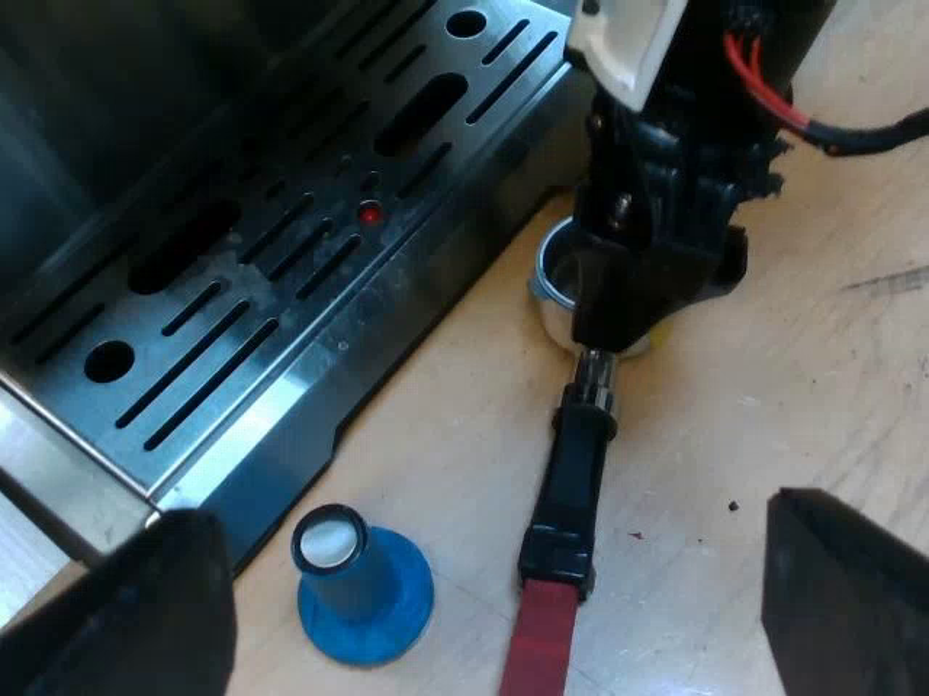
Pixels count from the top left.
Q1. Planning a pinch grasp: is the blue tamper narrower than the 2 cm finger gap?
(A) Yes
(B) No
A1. B

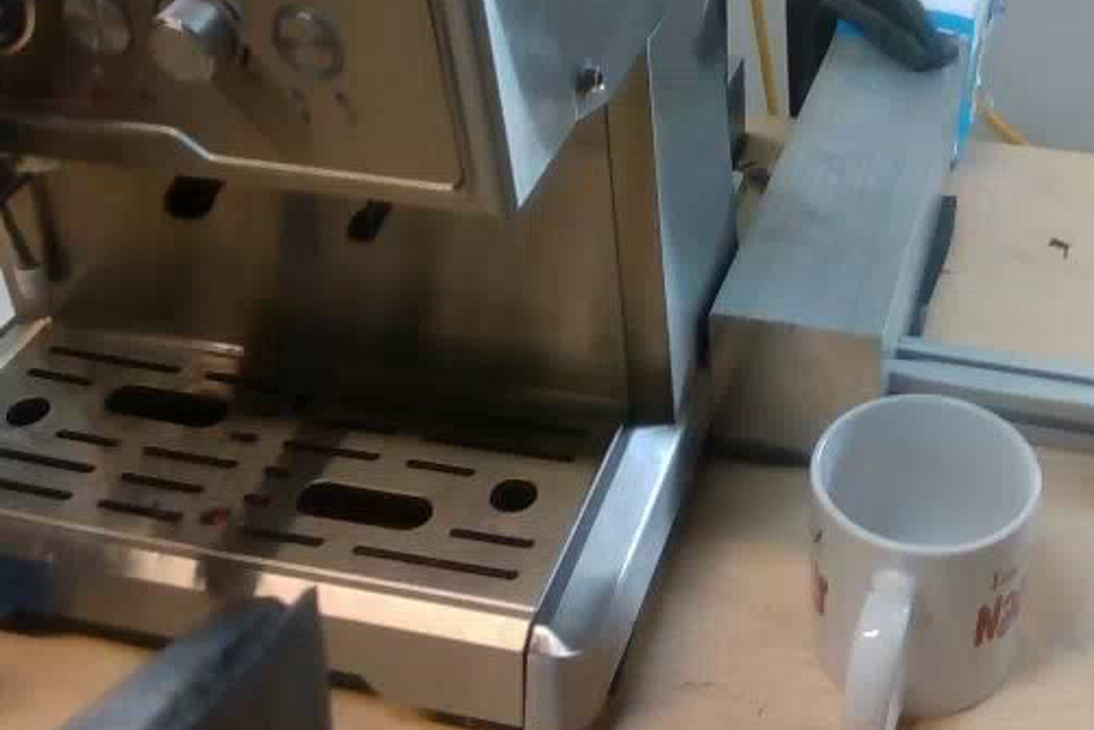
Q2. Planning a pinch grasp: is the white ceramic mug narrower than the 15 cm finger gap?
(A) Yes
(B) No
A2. A

